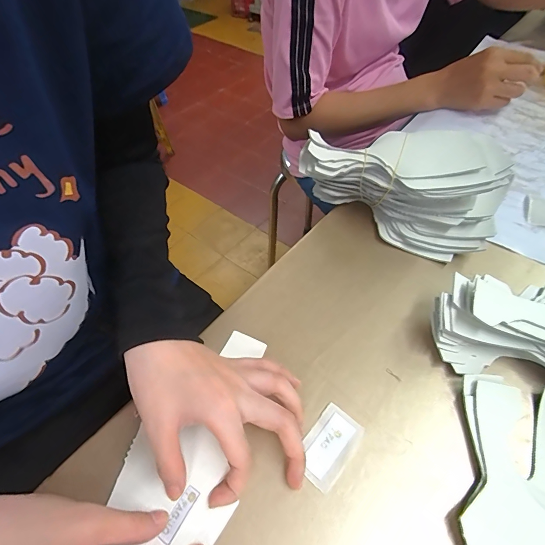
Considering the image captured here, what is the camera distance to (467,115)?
51.2 cm

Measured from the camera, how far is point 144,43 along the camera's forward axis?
245mm

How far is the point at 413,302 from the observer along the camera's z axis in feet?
1.115

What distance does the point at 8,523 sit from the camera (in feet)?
0.605

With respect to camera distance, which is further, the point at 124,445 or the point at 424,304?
the point at 424,304

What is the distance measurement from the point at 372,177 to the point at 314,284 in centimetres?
13.4

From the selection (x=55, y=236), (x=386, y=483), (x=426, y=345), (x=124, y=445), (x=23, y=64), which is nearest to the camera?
(x=23, y=64)

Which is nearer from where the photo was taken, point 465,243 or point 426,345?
point 426,345

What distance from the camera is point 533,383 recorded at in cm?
28.0

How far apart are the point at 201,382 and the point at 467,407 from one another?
20.6 centimetres

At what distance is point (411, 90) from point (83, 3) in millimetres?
506

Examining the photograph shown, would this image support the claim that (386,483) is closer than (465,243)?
Yes

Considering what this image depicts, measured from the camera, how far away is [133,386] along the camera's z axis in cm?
24.3

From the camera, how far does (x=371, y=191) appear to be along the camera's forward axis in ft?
1.245

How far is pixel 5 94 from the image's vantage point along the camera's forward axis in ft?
0.593

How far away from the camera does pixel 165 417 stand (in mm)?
236

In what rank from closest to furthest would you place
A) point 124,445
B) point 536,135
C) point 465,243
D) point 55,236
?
1. point 55,236
2. point 124,445
3. point 465,243
4. point 536,135

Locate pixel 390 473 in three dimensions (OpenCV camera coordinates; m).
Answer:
(0.087, 0.147, 0.254)

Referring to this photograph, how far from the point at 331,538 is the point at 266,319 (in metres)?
0.176

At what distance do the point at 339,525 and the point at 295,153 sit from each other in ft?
2.167

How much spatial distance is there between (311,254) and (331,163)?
0.102 m

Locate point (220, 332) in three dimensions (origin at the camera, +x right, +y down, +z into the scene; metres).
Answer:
(-0.050, 0.057, 0.327)

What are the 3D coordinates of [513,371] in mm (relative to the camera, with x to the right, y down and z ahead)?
(201, 83, 289)
